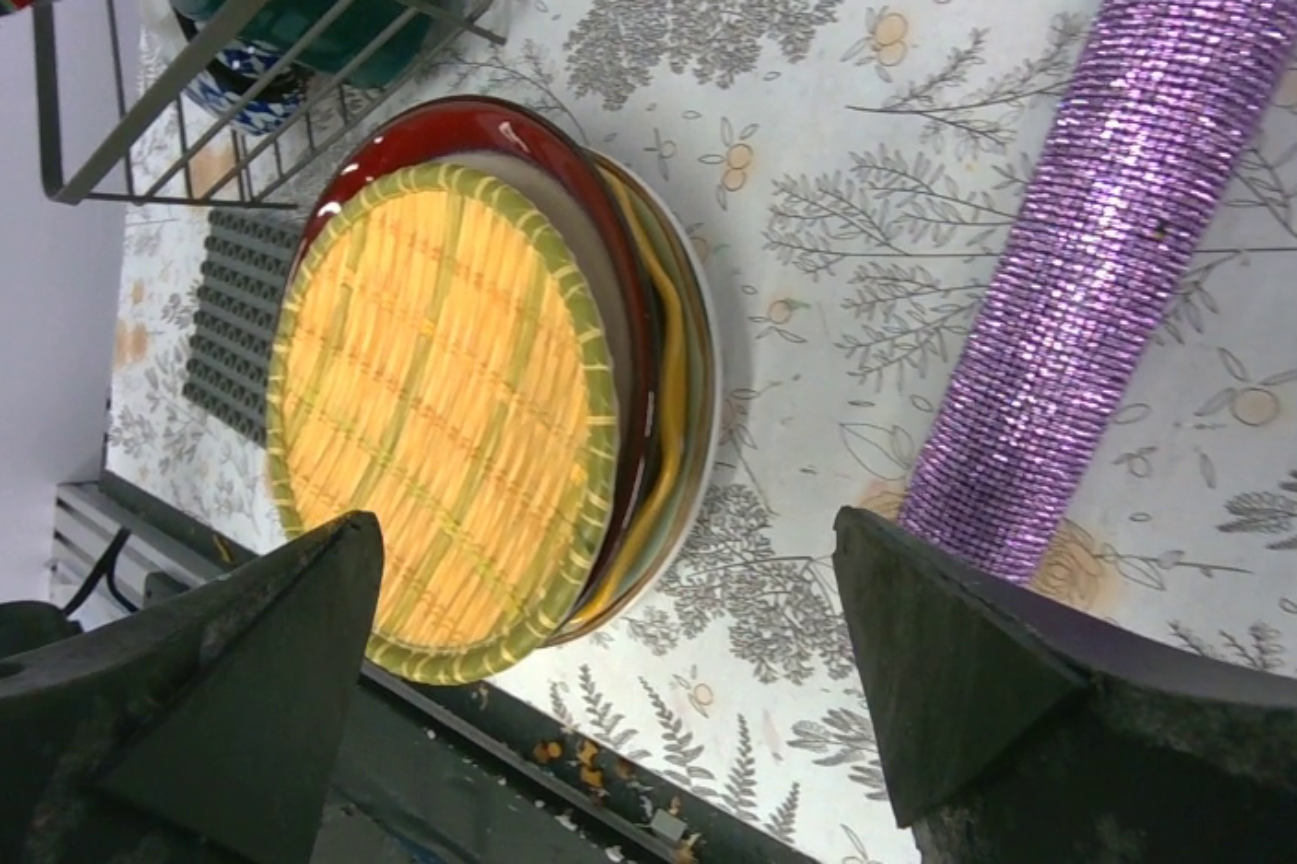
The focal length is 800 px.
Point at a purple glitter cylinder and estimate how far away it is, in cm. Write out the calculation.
Pixel: (1113, 275)
Opposite edges: (1015, 224), (1174, 297)
Size in pixels = √((1174 − 1015)² + (297 − 224)²) = 175 px
Actual size ≈ 3.9 cm
Distance from the camera = focal length × actual size ÷ size in pixels = 800 × 3.9 ÷ 175 = 17.8 cm
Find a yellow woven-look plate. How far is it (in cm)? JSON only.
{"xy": [439, 395], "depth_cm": 28.6}
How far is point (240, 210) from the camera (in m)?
0.480
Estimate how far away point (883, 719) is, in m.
0.124
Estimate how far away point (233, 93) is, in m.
0.387
